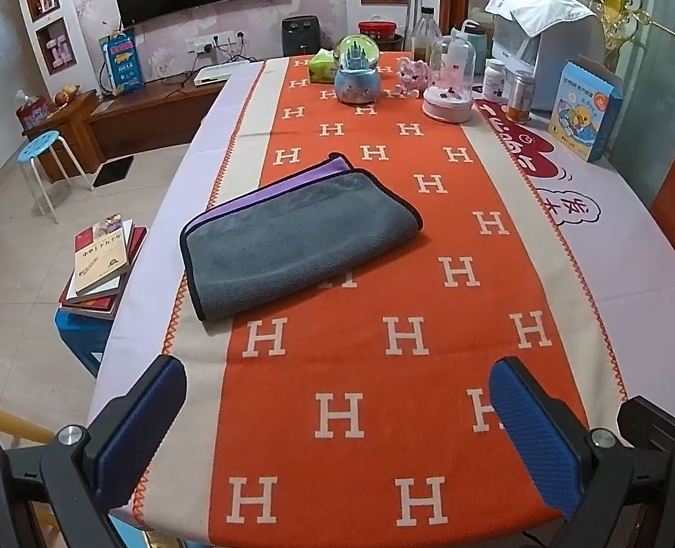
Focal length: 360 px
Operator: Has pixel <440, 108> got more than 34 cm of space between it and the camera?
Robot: Yes
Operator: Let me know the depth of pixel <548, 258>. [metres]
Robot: Approximately 0.434 m
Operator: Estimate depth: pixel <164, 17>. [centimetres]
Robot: Approximately 171.6 cm
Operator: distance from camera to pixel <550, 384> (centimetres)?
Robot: Approximately 32.7 cm
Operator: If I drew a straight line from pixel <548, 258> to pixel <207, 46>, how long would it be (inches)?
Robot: Approximately 93.6 in
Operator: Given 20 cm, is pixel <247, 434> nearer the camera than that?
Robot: No
